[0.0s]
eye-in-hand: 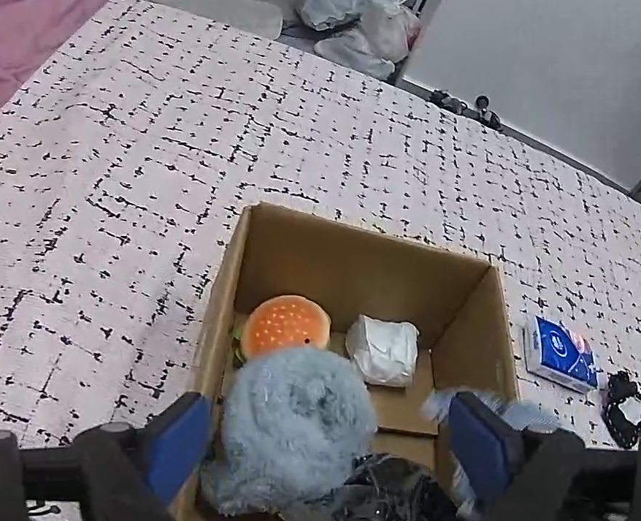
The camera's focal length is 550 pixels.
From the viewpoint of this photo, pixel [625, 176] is one thousand six hundred fifty-eight millimetres away.
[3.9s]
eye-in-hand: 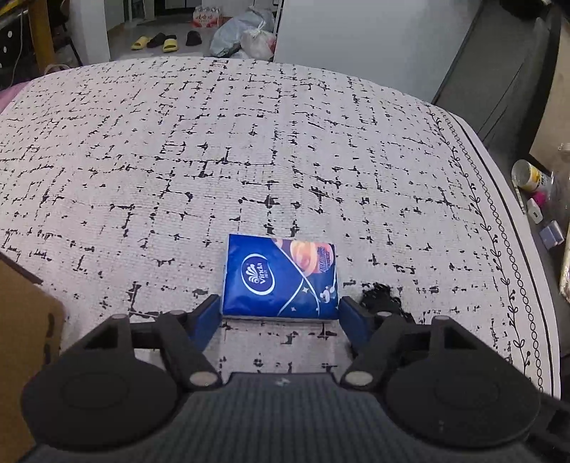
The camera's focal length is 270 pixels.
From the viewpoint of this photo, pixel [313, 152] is two hundred forty-nine millimetres away.
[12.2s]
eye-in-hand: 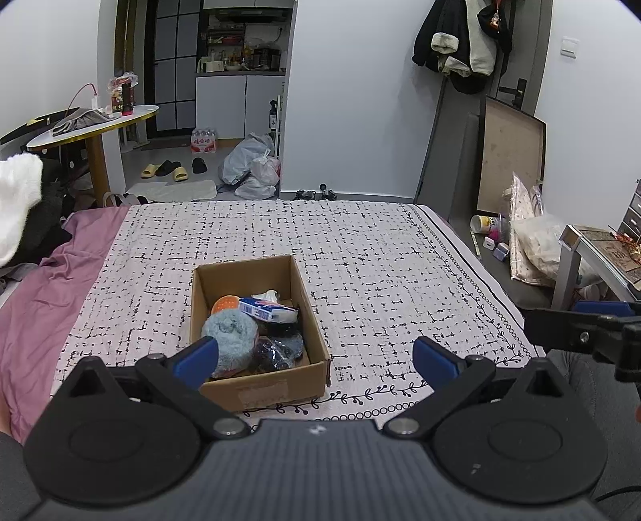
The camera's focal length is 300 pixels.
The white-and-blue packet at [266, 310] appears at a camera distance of three hundred seventy-four millimetres.
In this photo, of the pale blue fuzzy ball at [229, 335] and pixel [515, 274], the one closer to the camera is the pale blue fuzzy ball at [229, 335].
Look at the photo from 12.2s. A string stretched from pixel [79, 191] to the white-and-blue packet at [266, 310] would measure one thousand five hundred ninety-five millimetres.
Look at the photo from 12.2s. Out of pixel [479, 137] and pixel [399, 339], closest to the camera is pixel [399, 339].
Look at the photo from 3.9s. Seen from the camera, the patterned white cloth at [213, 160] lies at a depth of two hundred twenty-three millimetres.
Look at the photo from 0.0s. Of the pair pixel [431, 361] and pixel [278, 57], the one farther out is pixel [278, 57].
